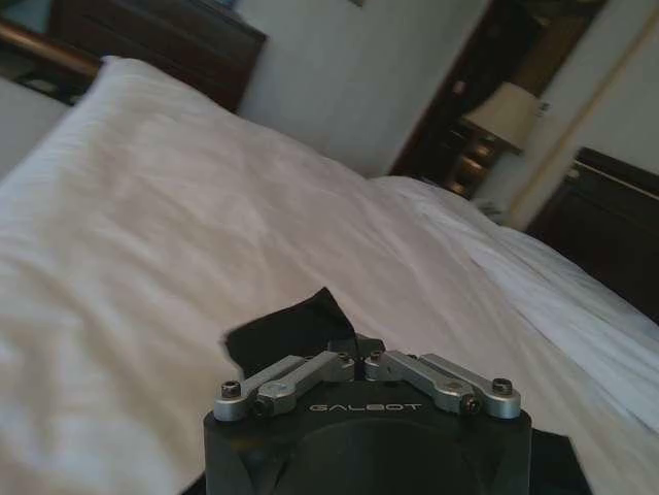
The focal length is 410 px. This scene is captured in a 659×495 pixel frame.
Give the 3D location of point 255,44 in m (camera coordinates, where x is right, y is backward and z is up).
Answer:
(-0.487, -2.588, 1.331)

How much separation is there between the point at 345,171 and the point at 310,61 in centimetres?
208.5

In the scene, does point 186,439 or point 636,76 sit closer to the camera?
point 186,439

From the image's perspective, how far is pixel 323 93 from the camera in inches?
131.42

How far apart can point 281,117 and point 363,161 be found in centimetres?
86.6

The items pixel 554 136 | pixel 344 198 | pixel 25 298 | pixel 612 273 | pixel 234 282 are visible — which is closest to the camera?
pixel 25 298

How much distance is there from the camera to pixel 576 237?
6.799ft

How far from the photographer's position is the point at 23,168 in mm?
575

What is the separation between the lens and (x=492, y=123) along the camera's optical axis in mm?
2329

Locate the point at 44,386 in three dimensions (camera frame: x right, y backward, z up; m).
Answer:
(-0.203, -0.284, -0.094)

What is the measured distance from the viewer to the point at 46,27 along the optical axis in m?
2.257

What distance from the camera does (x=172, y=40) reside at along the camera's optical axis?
2.449 m

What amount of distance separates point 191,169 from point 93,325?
0.449 meters

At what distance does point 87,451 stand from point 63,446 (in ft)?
0.047

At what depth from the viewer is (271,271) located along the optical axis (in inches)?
22.10

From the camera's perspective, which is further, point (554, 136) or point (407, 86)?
point (407, 86)

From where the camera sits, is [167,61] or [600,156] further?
[167,61]

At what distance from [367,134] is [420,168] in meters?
0.603

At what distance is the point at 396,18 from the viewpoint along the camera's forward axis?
3184 mm

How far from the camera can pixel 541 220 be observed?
2.247 metres

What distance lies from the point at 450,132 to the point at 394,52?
2.769 feet

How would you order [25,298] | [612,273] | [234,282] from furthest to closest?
[612,273], [234,282], [25,298]

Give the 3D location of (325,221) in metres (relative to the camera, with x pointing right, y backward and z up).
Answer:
(-0.013, -0.870, 0.068)
